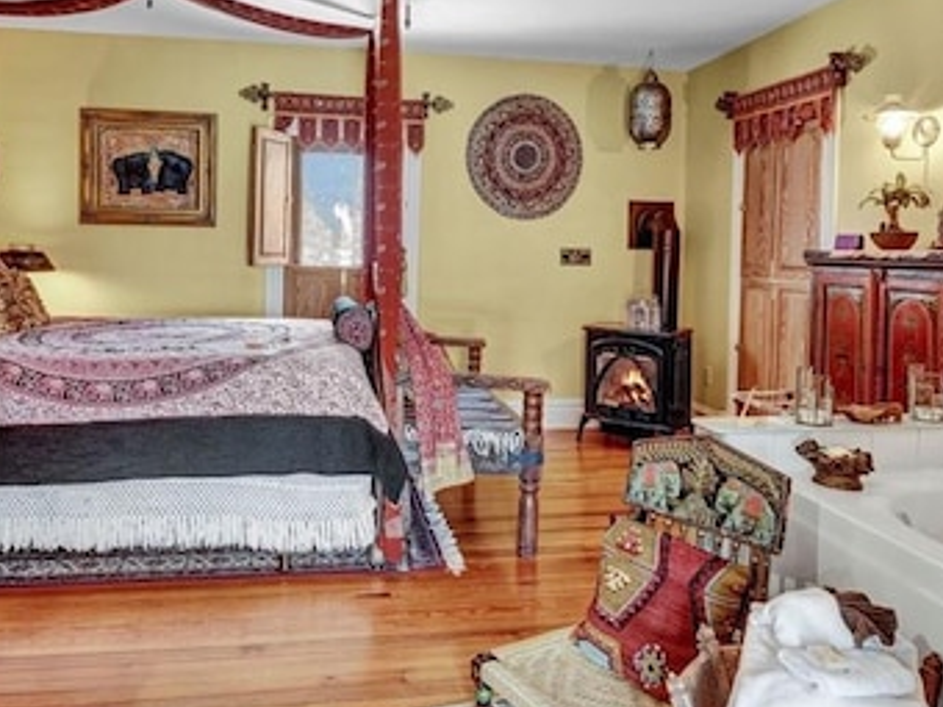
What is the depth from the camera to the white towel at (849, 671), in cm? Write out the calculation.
Edge pixels: (784, 668), (917, 676)
Physical size across the view ≈ 23.5 cm
Size in pixels = √((917 − 784)² + (676 − 668)²) = 133 px
Focal length ≈ 790 px
Depth = focal length × physical size ÷ size in pixels = 790 × 23.5 ÷ 133 = 139.6 cm
